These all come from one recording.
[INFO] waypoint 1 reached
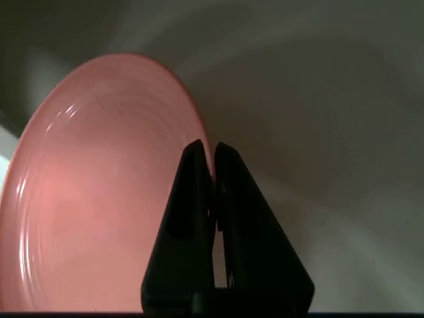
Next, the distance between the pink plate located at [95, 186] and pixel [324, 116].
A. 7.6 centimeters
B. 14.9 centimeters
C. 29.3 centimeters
B
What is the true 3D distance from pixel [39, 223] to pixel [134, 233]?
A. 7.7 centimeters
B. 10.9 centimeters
A
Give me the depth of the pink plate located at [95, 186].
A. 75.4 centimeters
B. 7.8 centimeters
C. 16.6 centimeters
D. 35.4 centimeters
C
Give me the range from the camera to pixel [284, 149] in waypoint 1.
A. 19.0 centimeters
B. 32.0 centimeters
A
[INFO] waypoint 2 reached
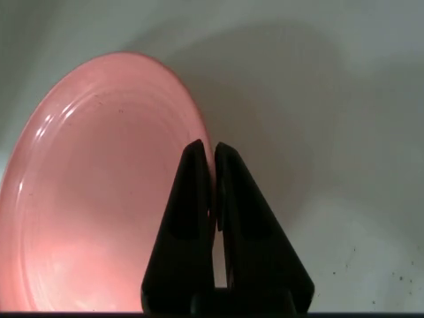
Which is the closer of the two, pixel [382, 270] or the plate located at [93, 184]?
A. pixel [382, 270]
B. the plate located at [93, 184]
A
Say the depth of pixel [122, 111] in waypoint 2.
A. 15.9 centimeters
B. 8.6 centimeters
A
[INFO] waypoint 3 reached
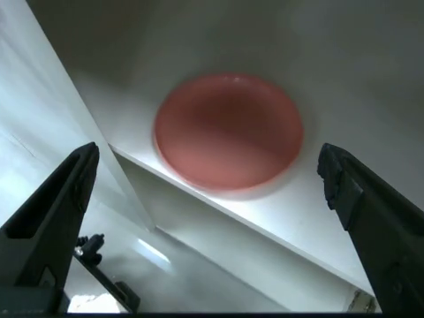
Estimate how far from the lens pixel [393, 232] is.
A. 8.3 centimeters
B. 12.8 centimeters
A
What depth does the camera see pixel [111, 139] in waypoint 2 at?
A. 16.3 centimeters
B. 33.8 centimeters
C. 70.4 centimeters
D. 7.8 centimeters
A
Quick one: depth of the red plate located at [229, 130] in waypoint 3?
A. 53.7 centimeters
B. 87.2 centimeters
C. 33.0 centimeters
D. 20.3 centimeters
C
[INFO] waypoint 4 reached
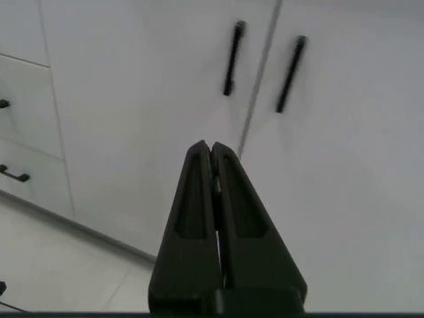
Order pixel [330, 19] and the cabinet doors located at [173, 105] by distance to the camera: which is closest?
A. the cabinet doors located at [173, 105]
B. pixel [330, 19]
B
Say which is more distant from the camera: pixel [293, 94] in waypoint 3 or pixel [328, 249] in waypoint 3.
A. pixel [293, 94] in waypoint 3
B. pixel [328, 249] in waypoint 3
A
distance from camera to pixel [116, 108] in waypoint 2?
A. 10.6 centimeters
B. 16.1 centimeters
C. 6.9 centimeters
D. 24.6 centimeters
B
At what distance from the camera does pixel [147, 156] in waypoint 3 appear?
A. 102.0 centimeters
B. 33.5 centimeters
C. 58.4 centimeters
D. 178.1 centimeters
B
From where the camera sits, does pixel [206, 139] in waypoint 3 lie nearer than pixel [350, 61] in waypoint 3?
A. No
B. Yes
B
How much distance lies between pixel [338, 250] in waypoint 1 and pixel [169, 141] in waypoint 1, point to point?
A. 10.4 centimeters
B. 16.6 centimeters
A
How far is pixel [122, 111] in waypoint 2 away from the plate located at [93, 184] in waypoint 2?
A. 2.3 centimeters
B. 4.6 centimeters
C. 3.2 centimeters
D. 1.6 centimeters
B
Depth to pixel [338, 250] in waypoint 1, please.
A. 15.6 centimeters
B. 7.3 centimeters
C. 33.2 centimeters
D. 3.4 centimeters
A
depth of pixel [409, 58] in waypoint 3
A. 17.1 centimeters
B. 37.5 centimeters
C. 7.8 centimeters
B
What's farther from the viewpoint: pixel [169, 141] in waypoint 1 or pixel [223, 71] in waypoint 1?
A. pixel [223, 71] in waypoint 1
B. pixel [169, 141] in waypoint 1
A
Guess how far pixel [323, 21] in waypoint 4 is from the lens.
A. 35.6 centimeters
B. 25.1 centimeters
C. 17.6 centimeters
A
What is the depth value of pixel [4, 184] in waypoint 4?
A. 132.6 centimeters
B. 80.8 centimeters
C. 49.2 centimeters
B
